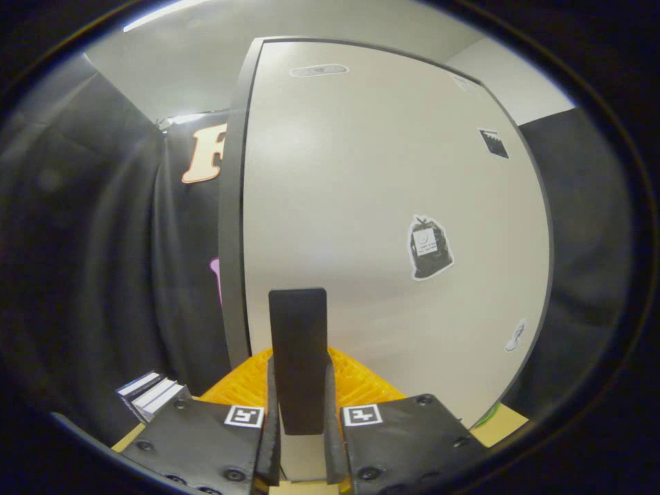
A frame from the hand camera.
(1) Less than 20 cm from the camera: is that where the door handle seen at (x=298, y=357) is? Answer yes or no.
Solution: yes
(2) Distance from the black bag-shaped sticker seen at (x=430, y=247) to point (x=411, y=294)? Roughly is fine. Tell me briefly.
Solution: About 4 cm.
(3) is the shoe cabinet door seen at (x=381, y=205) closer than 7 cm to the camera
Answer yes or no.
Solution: no
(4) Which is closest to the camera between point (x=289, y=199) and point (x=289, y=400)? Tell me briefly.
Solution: I'd say point (x=289, y=400).
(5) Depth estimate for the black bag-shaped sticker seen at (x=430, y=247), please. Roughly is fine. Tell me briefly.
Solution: 15 cm or so.
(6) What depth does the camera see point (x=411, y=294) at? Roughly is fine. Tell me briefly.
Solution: Its depth is about 15 cm.
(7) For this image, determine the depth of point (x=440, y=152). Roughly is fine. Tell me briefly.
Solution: Approximately 16 cm.
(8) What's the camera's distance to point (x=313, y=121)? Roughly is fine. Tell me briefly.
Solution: 15 cm.
